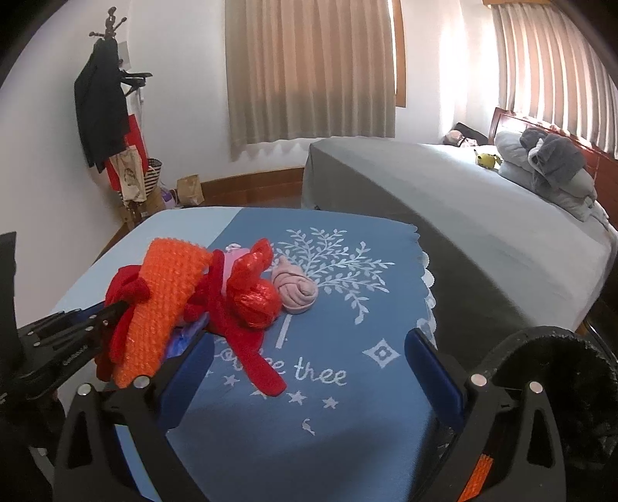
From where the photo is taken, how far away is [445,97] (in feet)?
6.261

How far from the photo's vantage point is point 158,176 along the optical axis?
1.407m

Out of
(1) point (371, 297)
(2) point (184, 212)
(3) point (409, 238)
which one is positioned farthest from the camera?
(2) point (184, 212)

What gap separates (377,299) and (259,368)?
14.5 centimetres

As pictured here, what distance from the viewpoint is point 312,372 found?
0.615 ft

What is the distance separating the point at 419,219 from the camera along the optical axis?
586 mm

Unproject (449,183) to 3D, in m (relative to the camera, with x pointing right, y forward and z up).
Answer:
(0.525, 0.749, 0.300)

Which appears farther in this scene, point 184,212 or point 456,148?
point 456,148

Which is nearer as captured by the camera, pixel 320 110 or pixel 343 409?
pixel 343 409

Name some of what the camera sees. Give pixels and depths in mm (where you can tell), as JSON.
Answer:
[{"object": "blue tablecloth", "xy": [348, 386], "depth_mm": 174}, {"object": "crumpled red plastic bag", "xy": [257, 294], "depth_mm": 200}, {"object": "red cloth", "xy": [124, 290], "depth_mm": 153}, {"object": "black bin", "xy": [572, 390]}, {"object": "coat rack", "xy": [111, 30]}, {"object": "orange net", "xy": [162, 305]}]

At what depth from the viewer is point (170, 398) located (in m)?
0.063

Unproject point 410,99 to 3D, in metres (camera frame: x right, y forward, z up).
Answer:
(1.048, 1.886, 1.709)

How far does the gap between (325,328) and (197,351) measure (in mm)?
153

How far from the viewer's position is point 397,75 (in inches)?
66.88

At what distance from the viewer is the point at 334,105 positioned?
1.720m

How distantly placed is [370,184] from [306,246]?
608 mm

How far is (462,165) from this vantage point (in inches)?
42.42

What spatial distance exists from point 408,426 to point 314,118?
2.107 meters
